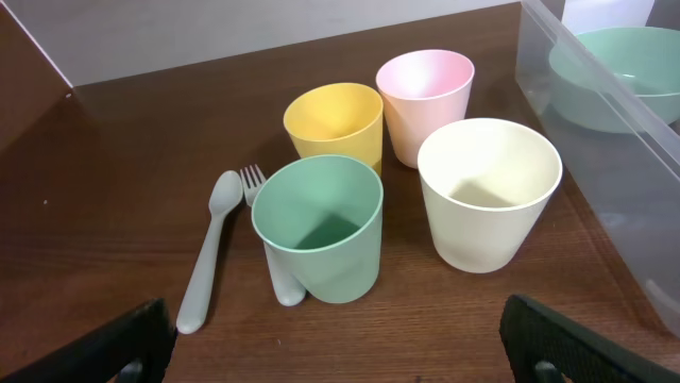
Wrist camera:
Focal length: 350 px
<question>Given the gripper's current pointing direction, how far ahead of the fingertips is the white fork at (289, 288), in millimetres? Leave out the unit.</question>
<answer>125</answer>
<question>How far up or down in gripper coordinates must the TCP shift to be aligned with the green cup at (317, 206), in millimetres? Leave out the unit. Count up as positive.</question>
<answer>-48</answer>
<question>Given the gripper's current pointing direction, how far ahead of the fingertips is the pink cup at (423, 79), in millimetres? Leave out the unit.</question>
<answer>252</answer>
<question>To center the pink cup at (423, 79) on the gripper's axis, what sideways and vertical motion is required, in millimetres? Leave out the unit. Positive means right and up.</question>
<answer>74, 27</answer>
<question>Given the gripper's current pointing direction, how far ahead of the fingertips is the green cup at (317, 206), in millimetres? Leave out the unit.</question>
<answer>150</answer>
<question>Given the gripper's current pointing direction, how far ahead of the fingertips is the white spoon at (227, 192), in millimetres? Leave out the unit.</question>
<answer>227</answer>
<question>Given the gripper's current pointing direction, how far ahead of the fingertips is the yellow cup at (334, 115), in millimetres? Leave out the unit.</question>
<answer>227</answer>
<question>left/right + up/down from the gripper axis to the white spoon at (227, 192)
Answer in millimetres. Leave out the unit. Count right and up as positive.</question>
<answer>-109, -74</answer>
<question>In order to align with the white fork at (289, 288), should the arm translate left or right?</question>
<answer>left</answer>
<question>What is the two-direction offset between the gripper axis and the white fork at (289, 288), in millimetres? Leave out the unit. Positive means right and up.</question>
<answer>-37, -102</answer>
